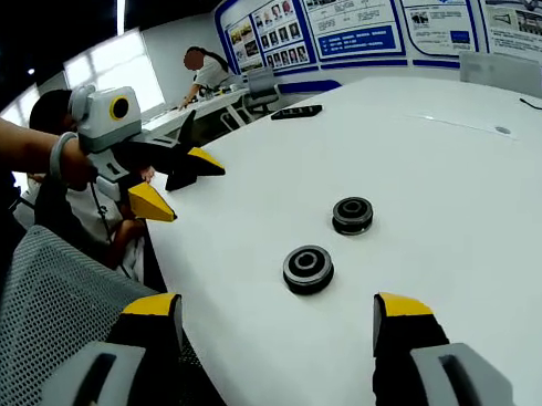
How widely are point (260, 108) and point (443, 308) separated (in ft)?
12.07

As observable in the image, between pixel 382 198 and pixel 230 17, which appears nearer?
pixel 382 198

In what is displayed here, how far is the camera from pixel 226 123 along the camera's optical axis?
2.11m

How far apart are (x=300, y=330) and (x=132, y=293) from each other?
161 millimetres

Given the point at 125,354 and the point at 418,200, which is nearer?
the point at 125,354

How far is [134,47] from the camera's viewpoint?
2977mm

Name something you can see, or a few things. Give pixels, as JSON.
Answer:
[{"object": "rubber rings", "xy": [290, 270]}]

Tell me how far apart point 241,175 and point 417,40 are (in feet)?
7.04

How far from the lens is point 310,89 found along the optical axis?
2.86 meters

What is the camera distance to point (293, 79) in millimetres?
2958

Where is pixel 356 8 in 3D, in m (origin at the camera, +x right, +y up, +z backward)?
(0.840, 1.911, -1.608)

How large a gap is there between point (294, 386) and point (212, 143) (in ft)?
2.14

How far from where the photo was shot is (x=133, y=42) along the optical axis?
2926 millimetres

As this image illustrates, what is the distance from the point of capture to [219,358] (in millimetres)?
154

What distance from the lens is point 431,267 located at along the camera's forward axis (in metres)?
0.16

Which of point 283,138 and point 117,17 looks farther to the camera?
point 117,17

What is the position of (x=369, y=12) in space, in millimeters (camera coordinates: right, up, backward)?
(940, 1805, -1543)

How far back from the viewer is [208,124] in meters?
2.28
